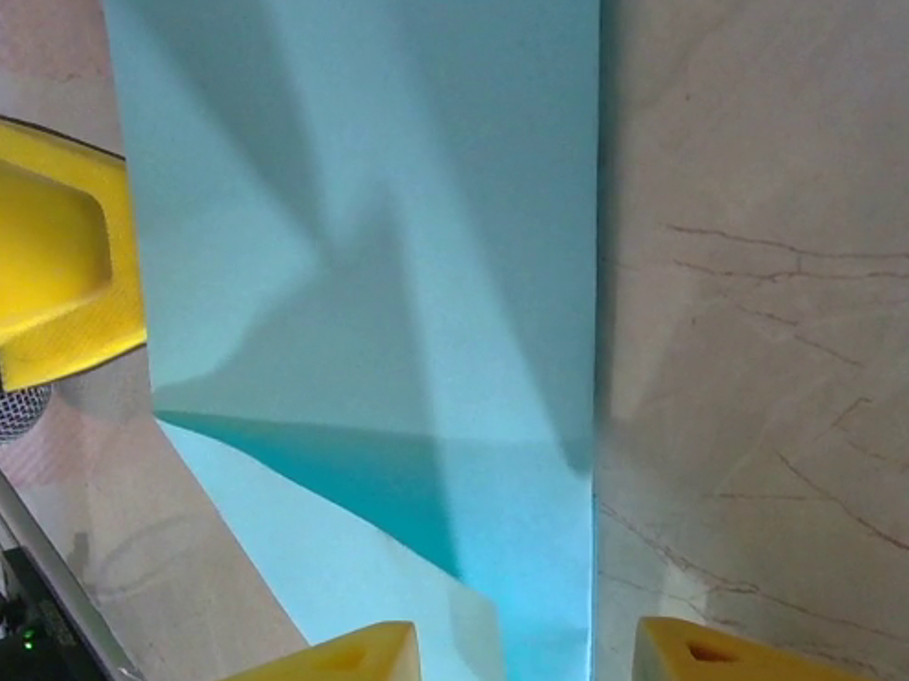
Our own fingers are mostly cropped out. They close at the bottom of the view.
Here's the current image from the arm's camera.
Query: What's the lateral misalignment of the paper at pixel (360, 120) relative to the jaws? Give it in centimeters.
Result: left by 2.6
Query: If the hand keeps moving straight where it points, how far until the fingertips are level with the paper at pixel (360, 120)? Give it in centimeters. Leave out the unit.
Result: 5.5
